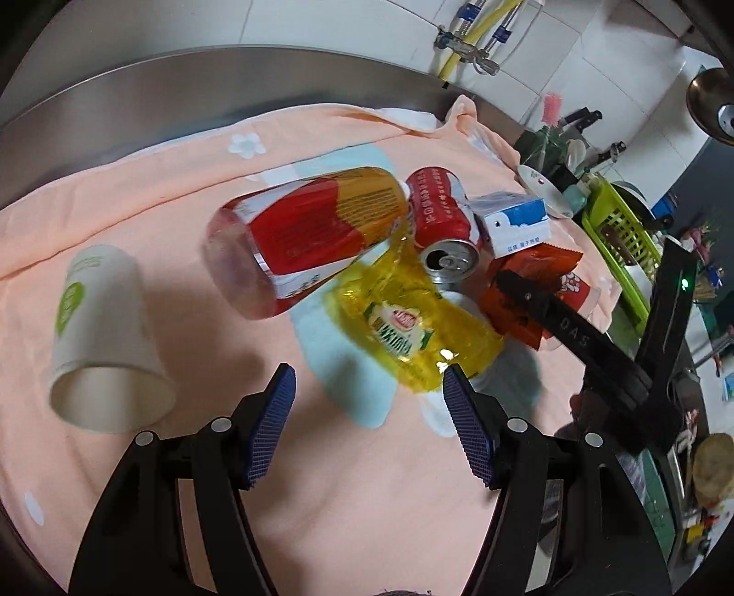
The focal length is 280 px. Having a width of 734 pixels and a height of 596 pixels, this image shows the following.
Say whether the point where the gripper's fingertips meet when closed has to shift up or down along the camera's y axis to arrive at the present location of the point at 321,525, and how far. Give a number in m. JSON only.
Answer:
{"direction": "down", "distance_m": 0.089}

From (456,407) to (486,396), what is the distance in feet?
0.048

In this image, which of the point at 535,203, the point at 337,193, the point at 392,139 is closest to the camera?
the point at 337,193

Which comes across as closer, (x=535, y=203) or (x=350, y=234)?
(x=350, y=234)

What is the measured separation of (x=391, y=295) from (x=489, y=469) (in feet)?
0.378

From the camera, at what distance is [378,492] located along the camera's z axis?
138 millimetres

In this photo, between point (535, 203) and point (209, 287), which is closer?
point (209, 287)

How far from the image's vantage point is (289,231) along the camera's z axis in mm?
129

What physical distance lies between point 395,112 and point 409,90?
0.096m

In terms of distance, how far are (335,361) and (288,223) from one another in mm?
91

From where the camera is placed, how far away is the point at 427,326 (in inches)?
6.45

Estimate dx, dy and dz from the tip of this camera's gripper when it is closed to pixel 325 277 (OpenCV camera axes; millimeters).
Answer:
(-24, -46, 22)

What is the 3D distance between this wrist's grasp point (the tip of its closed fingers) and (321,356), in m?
0.053

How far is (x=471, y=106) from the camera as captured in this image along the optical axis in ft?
1.783

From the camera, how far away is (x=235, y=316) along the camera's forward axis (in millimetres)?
164

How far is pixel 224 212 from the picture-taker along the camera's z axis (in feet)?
0.394

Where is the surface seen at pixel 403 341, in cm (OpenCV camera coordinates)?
(2.0, 2.5, 16.1)

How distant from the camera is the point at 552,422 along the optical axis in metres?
0.217

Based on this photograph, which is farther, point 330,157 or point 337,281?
point 330,157

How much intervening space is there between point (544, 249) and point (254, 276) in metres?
0.226

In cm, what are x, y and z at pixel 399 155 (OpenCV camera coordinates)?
(4.4, -20.7, 37.6)

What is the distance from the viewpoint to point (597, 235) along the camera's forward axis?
0.489m

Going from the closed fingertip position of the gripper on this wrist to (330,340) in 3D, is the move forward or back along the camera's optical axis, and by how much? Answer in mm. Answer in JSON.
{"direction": "forward", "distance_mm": 52}

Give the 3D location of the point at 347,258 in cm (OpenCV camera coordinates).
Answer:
(-1.3, -2.3, 16.3)

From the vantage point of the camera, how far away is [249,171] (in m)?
0.235

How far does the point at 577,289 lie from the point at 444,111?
0.533 meters

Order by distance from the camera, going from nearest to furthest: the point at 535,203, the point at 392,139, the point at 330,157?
1. the point at 535,203
2. the point at 330,157
3. the point at 392,139
